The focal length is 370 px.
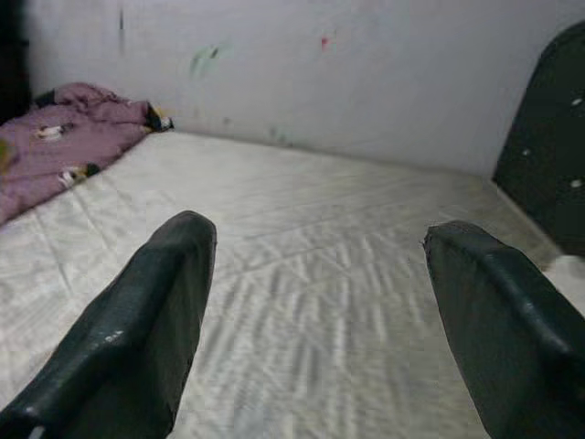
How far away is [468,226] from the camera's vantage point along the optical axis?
0.305ft

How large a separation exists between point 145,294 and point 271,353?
0.557 meters

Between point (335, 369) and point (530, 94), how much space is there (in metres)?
1.147

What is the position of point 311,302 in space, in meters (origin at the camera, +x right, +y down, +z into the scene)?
(0.035, 0.163, 0.696)

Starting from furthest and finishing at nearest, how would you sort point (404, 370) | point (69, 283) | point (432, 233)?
1. point (69, 283)
2. point (404, 370)
3. point (432, 233)

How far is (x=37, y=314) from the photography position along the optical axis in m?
0.601

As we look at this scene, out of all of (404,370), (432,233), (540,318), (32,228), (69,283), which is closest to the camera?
(540,318)

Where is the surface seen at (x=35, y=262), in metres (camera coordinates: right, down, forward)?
(-0.493, 0.090, 0.714)

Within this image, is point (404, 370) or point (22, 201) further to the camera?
point (22, 201)

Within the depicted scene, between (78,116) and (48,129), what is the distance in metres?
0.135

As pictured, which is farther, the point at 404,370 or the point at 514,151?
the point at 514,151

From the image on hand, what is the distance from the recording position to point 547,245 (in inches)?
38.92

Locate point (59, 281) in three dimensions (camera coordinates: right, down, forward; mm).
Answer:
(-421, 120, 674)

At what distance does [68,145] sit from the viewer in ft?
3.716

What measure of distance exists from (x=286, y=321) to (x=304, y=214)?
15.51 inches

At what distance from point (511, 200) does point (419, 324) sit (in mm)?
761

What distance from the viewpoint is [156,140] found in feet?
4.448

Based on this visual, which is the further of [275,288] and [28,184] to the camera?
[28,184]

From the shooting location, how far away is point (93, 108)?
4.516ft

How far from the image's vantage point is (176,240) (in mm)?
78

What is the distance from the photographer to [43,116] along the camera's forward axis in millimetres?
1301

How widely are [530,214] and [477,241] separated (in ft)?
4.031

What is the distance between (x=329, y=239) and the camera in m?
0.899
